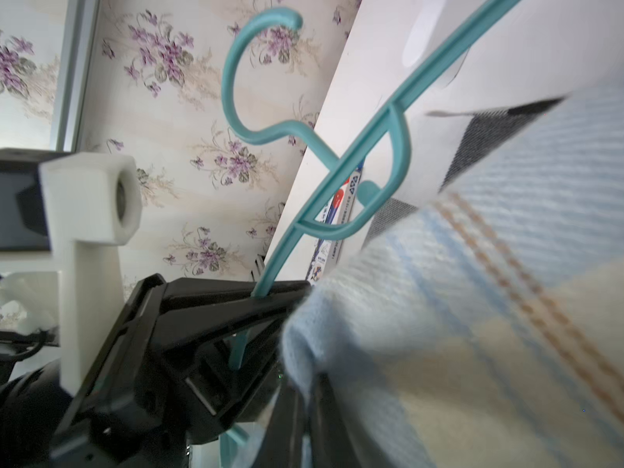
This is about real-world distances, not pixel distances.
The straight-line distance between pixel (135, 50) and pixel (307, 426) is 56.7 cm.
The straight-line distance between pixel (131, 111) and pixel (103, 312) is 46.5 cm.
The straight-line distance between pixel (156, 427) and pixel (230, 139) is 49.7 cm.
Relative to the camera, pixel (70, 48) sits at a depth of 36.5 cm.
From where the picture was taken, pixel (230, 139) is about 52.1 cm away.
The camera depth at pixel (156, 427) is 10.4 cm.
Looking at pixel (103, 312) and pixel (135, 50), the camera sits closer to pixel (103, 312).
